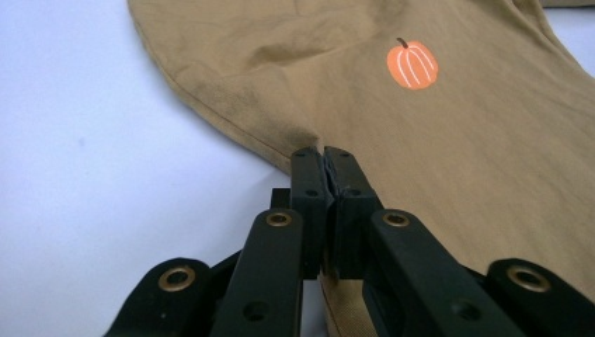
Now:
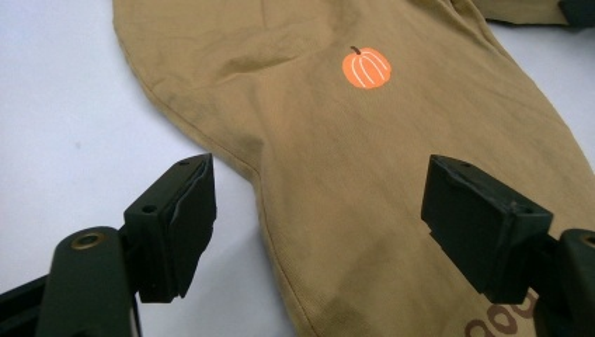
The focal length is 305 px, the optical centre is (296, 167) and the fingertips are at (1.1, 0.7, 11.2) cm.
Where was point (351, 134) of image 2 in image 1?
[393, 139]
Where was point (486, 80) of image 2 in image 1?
[548, 88]
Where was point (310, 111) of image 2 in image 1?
[348, 110]
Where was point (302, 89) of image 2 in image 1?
[339, 84]
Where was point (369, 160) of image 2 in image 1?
[415, 172]
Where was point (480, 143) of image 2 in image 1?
[546, 160]
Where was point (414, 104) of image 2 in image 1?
[464, 111]
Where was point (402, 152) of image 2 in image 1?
[450, 163]
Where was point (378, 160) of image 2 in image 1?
[423, 172]
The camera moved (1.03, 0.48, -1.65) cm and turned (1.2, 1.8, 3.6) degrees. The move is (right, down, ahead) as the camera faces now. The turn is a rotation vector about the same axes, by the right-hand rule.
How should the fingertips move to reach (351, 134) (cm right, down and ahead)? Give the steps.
Same point in image 1: (393, 139)
Lens distortion: small
With the camera's turn undone = (393, 139) rotated by (-1.2, -1.8, -3.6) degrees = (381, 140)
Parallax in x = 381 - 351 = 30 px
Pixels from centre = 381 - 296 = 85 px
Depth = (focal length * move right - pixels from centre * move ahead) / parallax = (305 * 1.03 - 85 * (-1.65)) / 30 = (314.15 - (-140.25)) / 30 = 454.4 / 30 = 15.1 cm
Right of the camera = (x - centre x) * depth / focal length = (351 - 296) * 15.1 / 305 = 2.7 cm
Down from the camera = (y - centre y) * depth / focal length = (134 - 167) * 15.1 / 305 = -1.6 cm
Offset = (right, down, depth) - fingertips = (2.7, -1.6, 15.1) - (1.1, 0.7, 11.2) = (1.6, -2.3, 3.9) cm
Would closing now pinch that exact spot? no
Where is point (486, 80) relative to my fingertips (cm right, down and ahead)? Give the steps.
Same point in image 1: (548, 88)
Lens distortion: small
With the camera's turn undone = (548, 88) rotated by (-1.2, -1.8, -3.6) degrees = (526, 82)
Parallax in x = 526 - 486 = 40 px
Pixels from centre = 526 - 296 = 230 px
Depth = (focal length * move right - pixels from centre * move ahead) / parallax = (305 * 1.03 - 230 * (-1.65)) / 40 = (314.15 - (-379.5)) / 40 = 693.65 / 40 = 17.3 cm
Right of the camera ≈ 10.9 cm
Down from the camera ≈ -5.0 cm
Offset = (right, down, depth) - fingertips = (10.9, -5.0, 17.3) - (1.1, 0.7, 11.2) = (9.8, -5.7, 6.1) cm
Would closing now pinch that exact spot? no
